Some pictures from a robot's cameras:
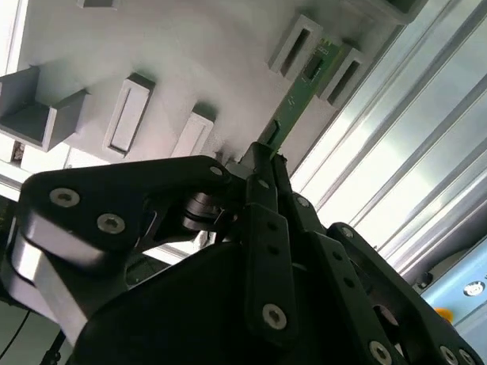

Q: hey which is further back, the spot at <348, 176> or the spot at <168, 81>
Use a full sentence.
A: Of the spot at <348, 176> and the spot at <168, 81>, the one with the larger depth is the spot at <348, 176>.
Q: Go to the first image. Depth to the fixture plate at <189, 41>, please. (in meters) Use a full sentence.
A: The fixture plate at <189, 41> is at a depth of 0.201 m.
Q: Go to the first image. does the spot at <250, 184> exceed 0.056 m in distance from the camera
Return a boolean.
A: True
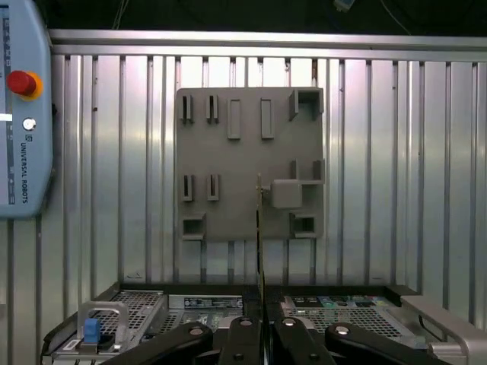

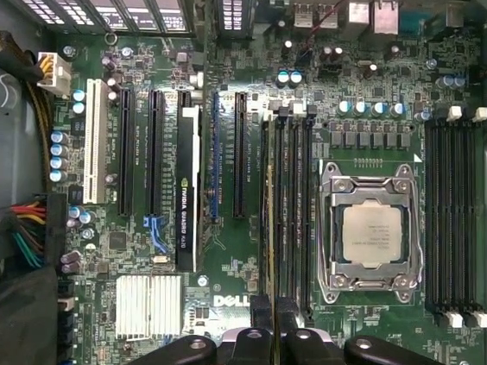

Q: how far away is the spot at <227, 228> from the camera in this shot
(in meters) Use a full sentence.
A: The estimated depth of the spot at <227, 228> from the camera is 0.249 m.
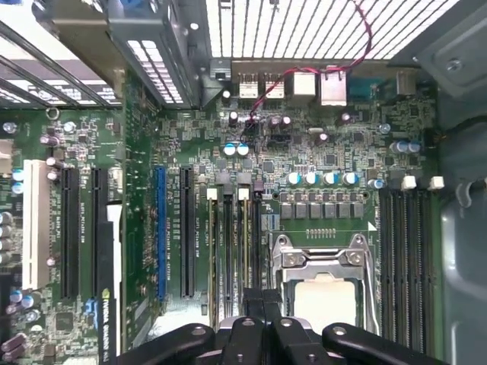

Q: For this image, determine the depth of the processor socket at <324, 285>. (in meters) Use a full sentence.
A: The distance between the camera and the processor socket at <324, 285> comes out to 0.210 m.
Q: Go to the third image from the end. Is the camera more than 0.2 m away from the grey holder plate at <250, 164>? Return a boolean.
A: True
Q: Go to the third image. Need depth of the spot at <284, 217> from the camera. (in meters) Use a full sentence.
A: Relative to the camera, the spot at <284, 217> sits at a depth of 0.248 m.
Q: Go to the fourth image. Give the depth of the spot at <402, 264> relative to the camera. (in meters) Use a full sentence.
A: From where the picture was taken, the spot at <402, 264> is about 0.217 m away.
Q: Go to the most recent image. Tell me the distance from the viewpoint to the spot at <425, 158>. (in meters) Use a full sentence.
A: Looking through the camera, the spot at <425, 158> is about 0.224 m away.
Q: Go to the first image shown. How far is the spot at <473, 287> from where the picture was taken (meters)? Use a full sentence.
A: The estimated depth of the spot at <473, 287> from the camera is 0.268 m.
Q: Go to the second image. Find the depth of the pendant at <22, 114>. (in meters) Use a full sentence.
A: The estimated depth of the pendant at <22, 114> from the camera is 0.389 m.
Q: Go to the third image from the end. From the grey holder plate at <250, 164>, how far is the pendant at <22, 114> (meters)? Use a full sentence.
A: The distance of the grey holder plate at <250, 164> from the pendant at <22, 114> is about 0.308 m.
